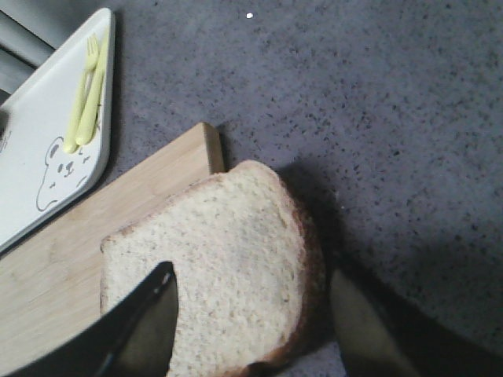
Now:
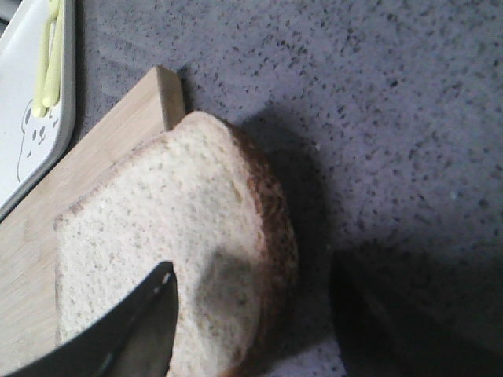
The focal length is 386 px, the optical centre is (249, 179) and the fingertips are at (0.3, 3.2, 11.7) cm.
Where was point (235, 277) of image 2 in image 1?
[280, 282]
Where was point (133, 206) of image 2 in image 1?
[187, 229]
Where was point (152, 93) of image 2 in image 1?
[199, 142]
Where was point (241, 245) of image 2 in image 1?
[286, 259]
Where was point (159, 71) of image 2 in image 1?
[204, 125]
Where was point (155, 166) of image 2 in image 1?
[209, 198]
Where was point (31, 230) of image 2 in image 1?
[58, 252]
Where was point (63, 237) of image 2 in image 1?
[110, 255]
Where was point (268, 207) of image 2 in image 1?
[307, 232]
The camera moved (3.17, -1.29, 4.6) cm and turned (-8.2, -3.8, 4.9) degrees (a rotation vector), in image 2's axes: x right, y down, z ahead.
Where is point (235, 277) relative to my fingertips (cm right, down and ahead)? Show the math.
Same point in image 1: (280, 282)
Lens distortion: small
Corrected for the turn = (280, 282) rotated by (8.2, 3.8, -4.9) degrees = (311, 221)
Disparity in x = 311 - 235 = 76 px
Pixels from centre = 311 - 249 = 62 px
Depth = (focal length · move right - pixels from centre · move ahead) / disparity = (386 · 3.17 - 62 · 4.6) / 76 = (1223.62 - 285.2) / 76 = 938.42 / 76 = 12.3 cm
Right of the camera = (x - centre x) · depth / focal length = (235 - 249) · 12.3 / 386 = -0.4 cm
Down from the camera = (y - centre y) · depth / focal length = (277 - 179) · 12.3 / 386 = 3.1 cm
Offset = (right, down, depth) - fingertips = (-0.4, 3.1, 12.3) - (0.3, 3.2, 11.7) = (-0.7, -0.1, 0.6) cm
Between the fingers? maybe
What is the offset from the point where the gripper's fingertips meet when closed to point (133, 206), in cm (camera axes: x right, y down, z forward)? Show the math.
Same point in image 1: (187, 229)
Lens distortion: small
Corrected for the turn = (187, 229) rotated by (8.2, 3.8, -4.9) degrees = (216, 177)
Disparity in x = 216 - 133 = 83 px
Pixels from centre = 216 - 249 = -33 px
Depth = (focal length · move right - pixels from centre · move ahead) / disparity = (386 · 3.17 - (-33) · 4.6) / 83 = (1223.62 - (-151.8)) / 83 = 1375.42 / 83 = 16.6 cm
Right of the camera = (x - centre x) · depth / focal length = (133 - 249) · 16.6 / 386 = -5.0 cm
Down from the camera = (y - centre y) · depth / focal length = (206 - 179) · 16.6 / 386 = 1.2 cm
Offset = (right, down, depth) - fingertips = (-5.0, 1.2, 16.6) - (0.3, 3.2, 11.7) = (-5.3, -2.0, 4.9) cm
Between the fingers? no
